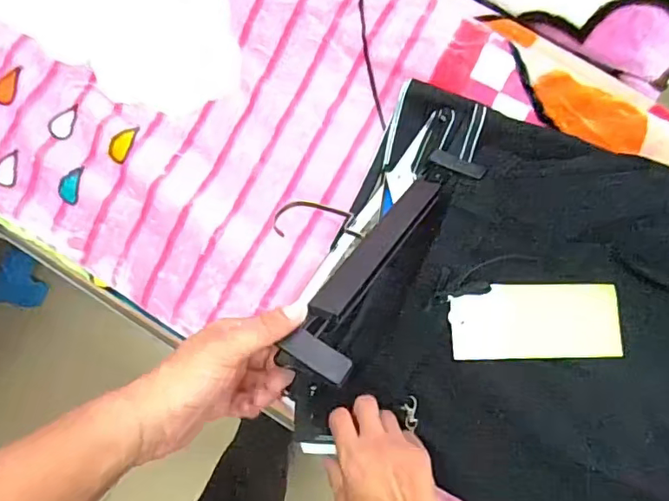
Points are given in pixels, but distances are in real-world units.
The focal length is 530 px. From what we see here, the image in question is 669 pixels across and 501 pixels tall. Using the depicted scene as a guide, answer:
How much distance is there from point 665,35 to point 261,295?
1.782ft

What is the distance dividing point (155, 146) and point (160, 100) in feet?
0.179

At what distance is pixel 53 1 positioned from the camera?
630 mm

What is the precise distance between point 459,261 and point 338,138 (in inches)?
7.92

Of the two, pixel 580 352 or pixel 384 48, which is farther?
pixel 384 48

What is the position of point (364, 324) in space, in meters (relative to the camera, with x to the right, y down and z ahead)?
(0.031, 0.075, 0.537)

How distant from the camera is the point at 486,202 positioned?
0.521 meters

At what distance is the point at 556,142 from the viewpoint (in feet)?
1.700

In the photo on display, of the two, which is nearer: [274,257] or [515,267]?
[515,267]

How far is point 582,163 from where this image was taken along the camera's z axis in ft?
1.687

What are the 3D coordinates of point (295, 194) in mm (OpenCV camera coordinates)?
(-44, -64, 610)

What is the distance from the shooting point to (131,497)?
146.1cm

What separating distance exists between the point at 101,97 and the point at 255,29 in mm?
198

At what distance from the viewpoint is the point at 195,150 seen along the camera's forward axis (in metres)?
0.625

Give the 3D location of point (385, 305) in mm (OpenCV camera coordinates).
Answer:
(52, 56, 536)

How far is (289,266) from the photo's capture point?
2.009ft

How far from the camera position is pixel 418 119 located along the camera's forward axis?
57.9cm

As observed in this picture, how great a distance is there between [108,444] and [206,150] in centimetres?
38.4

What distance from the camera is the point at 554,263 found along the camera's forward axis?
0.524 m

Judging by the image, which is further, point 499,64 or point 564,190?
point 499,64

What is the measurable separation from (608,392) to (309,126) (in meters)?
0.429
